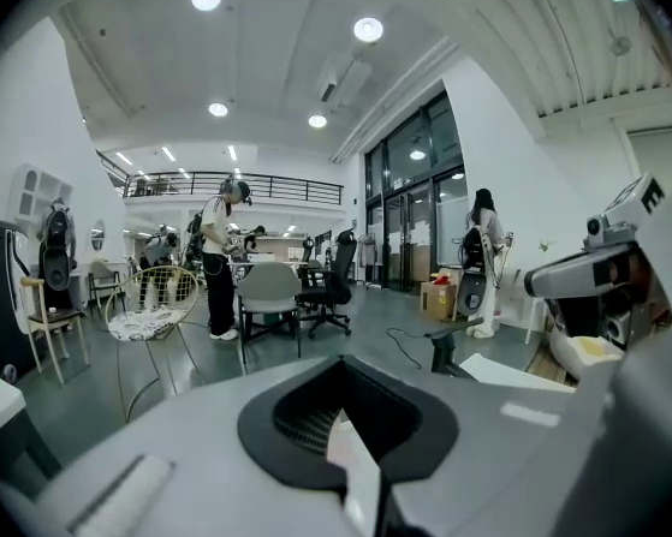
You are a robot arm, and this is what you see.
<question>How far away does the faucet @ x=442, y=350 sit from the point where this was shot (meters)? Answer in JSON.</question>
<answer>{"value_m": 0.281}</answer>
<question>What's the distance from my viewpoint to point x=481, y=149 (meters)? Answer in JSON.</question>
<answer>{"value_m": 2.016}</answer>
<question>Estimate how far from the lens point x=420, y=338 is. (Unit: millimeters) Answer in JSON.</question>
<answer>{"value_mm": 1737}</answer>
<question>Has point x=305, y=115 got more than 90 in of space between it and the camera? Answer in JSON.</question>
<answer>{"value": true}</answer>
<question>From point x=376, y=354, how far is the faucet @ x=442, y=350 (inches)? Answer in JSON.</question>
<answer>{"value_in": 51.9}</answer>
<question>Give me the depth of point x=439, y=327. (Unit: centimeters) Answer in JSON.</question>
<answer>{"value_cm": 199.6}</answer>
